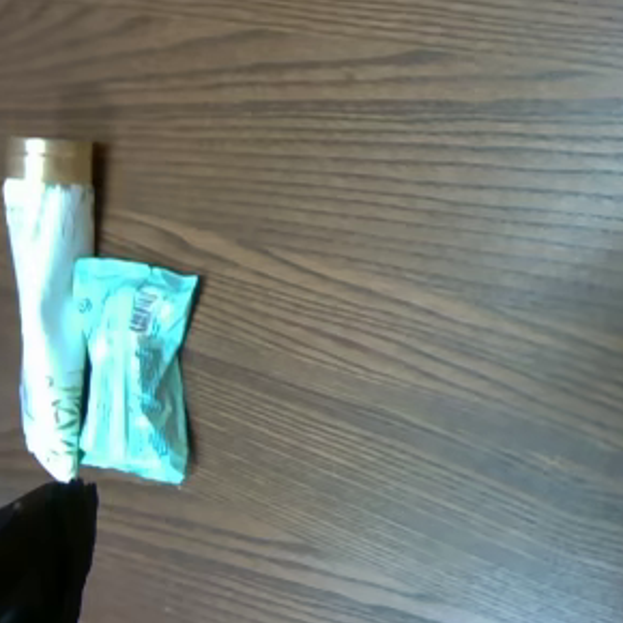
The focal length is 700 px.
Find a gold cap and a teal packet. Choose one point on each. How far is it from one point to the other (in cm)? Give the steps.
Gold cap: pixel (50, 162), depth ≈ 40.1 cm
Teal packet: pixel (132, 295), depth ≈ 40.3 cm
Offset in the image plane ≈ 9.0 cm
Depth offset = 40.3 - 40.1 = 0.2 cm
Total distance = sqrt(offset in the image plane^2 + depth offset^2) = sqrt(9.0^2 + 0.2^2) = 9.0 cm
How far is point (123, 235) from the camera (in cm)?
43.5
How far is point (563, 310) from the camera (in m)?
0.339
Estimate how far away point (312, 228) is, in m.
0.385
